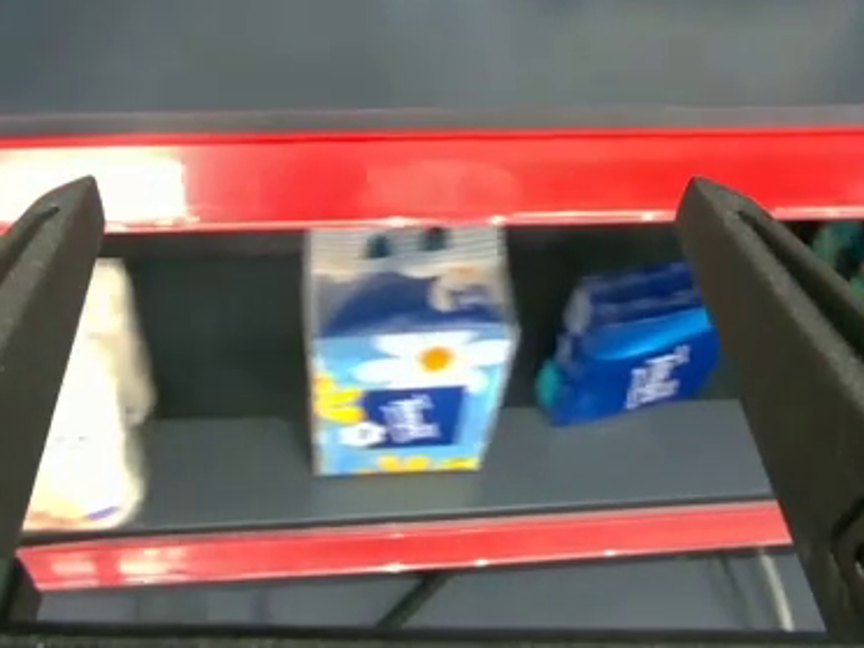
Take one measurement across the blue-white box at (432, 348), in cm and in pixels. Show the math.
Physical size ≈ 13.9 cm
Edge pixels: (308, 354), (517, 345)
Apparent size = √((517 - 308)² + (354 - 345)²) = 209 px
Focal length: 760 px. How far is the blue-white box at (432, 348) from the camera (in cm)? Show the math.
Distance from the camera = focal length · physical size / apparent size = 760 · 13.9 / 209 = 50.5 cm
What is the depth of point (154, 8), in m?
0.350
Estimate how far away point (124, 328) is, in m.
0.564
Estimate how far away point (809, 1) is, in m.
0.367
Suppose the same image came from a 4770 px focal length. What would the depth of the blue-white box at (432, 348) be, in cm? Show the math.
Distance from the camera = focal length · physical size / apparent size = 4770 · 13.9 / 209 = 317.2 cm
